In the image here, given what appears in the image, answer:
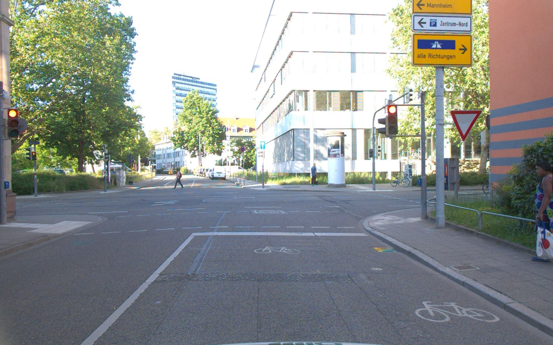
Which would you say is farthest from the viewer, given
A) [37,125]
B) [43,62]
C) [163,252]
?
[37,125]

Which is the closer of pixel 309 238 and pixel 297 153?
pixel 309 238

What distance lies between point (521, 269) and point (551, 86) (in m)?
9.49

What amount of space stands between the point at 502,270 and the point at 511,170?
3.51m

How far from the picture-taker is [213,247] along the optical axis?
9290mm

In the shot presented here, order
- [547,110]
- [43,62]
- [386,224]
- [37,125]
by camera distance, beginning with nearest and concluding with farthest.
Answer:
[386,224], [547,110], [43,62], [37,125]

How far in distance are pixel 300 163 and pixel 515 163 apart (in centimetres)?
3744

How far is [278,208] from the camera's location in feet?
58.4

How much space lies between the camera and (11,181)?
570 inches

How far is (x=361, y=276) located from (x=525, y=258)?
288cm

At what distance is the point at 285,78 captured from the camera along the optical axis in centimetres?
5306

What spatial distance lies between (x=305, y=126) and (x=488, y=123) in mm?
29010

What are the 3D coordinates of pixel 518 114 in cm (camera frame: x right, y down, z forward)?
(804, -180, 1577)

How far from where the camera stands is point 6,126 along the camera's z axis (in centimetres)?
1366

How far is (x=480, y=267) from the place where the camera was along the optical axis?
7.32m

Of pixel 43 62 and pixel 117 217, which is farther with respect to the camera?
pixel 43 62

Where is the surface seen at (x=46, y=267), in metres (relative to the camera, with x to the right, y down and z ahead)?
(-4.08, 1.62, 8.08)

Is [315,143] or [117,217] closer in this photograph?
[117,217]

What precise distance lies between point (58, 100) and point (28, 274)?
27261mm

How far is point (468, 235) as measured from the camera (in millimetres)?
10023

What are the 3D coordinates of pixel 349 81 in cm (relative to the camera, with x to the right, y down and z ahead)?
(699, -865, 4775)

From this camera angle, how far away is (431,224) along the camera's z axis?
1190 centimetres

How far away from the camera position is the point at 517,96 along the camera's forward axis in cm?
1579
